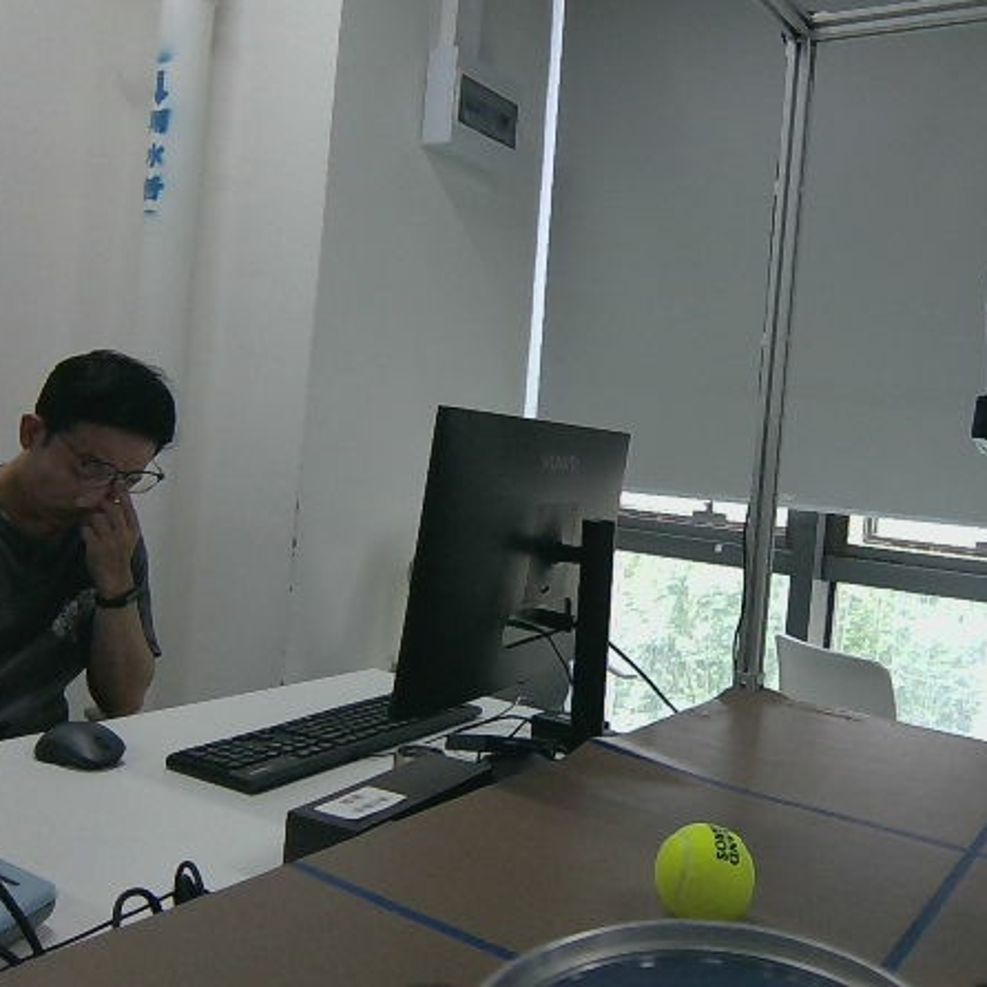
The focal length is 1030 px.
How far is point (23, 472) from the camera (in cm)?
158.1
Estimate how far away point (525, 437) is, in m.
1.160
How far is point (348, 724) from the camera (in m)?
1.364
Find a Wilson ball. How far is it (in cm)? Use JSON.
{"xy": [707, 875], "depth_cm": 68.1}
